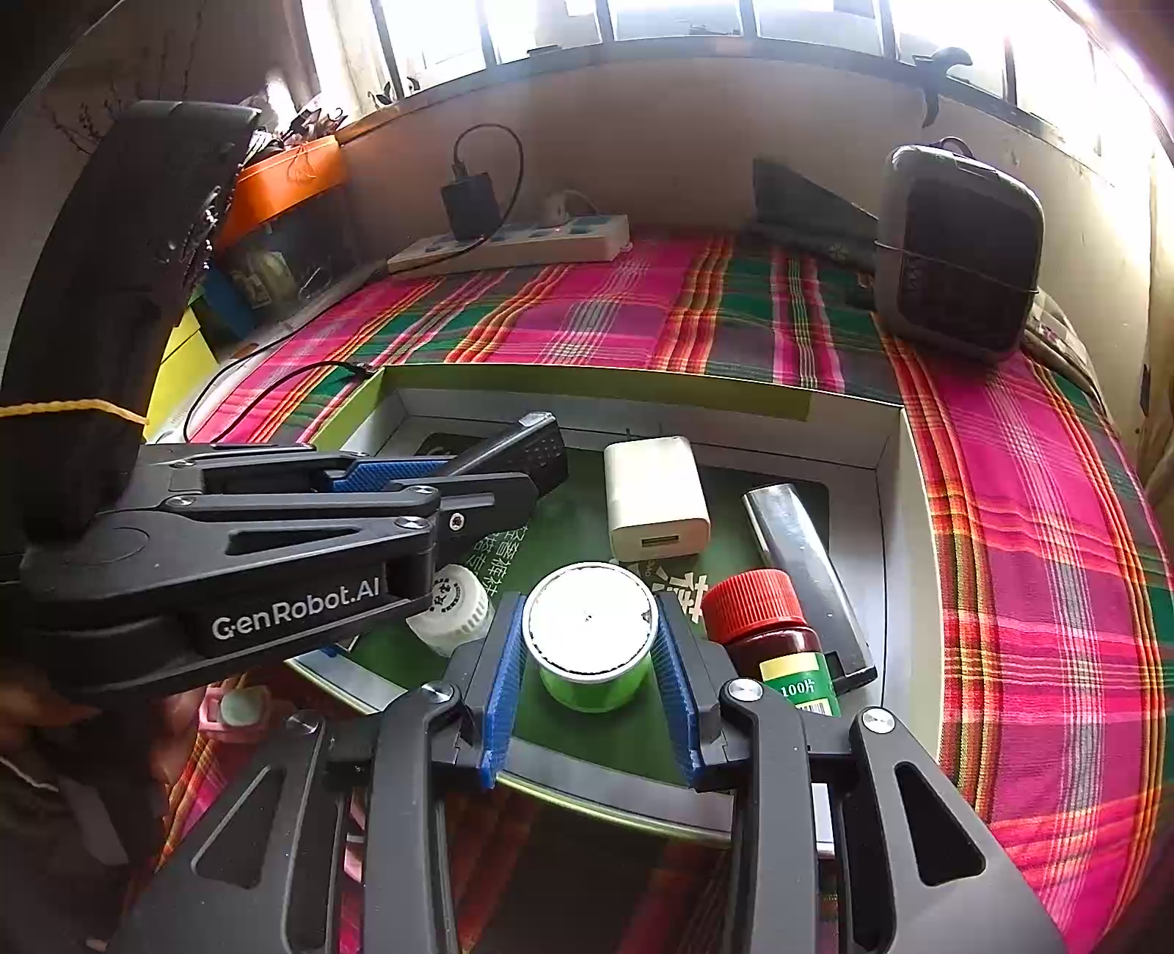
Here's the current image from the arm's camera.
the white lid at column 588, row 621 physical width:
3.4 centimetres
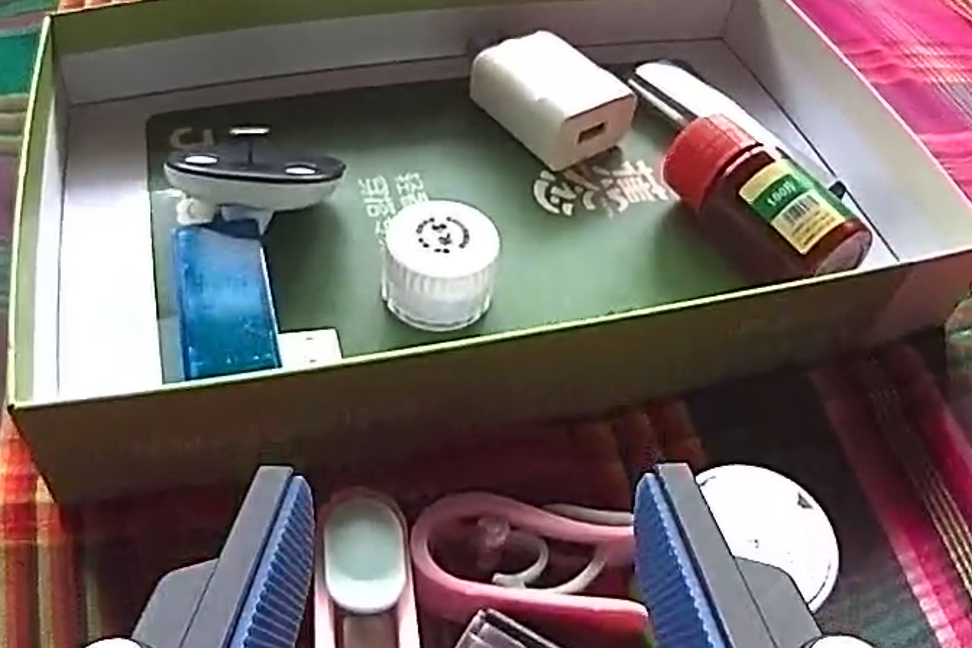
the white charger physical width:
4.7 centimetres
